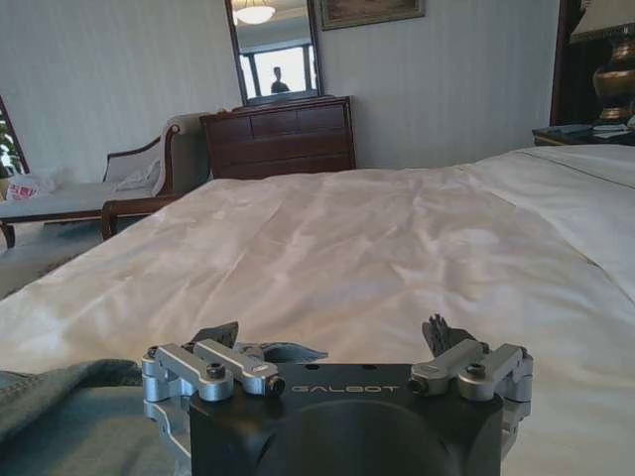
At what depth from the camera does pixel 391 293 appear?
0.598 m

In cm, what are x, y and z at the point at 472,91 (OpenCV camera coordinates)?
(131.7, -122.7, 317.5)

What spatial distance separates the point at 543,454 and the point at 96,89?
4.190m

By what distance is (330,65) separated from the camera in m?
3.233

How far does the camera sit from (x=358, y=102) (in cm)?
331.0

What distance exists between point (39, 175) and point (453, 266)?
397.5 centimetres

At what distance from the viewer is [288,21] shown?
10.236 feet

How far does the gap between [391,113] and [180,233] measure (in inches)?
107.56

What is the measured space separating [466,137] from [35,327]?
3.376m

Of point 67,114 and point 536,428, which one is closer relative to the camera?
point 536,428

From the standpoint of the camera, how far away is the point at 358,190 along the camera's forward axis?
1.214 metres

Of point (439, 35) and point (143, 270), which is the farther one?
point (439, 35)

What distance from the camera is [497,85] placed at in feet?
10.292

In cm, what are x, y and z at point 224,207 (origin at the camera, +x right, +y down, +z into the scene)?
(-27.5, -10.2, 121.3)

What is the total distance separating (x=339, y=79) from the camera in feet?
10.705

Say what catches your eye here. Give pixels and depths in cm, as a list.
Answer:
- cloth (69, 398): 41.2 cm

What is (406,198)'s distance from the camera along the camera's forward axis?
3.621 feet

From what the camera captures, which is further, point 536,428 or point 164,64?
point 164,64
